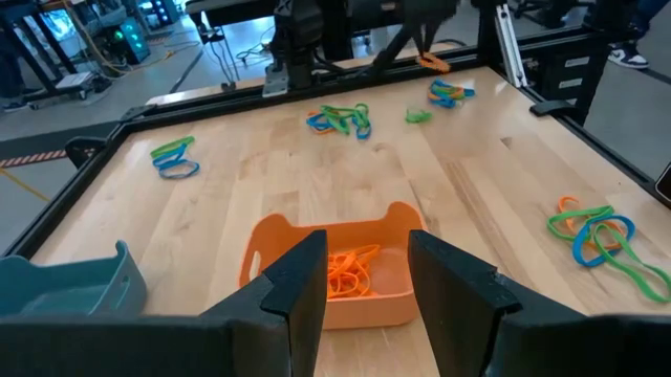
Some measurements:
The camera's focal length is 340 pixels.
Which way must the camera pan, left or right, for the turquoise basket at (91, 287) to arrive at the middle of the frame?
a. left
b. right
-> a. left
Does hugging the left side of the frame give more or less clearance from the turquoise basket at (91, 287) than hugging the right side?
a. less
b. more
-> a. less
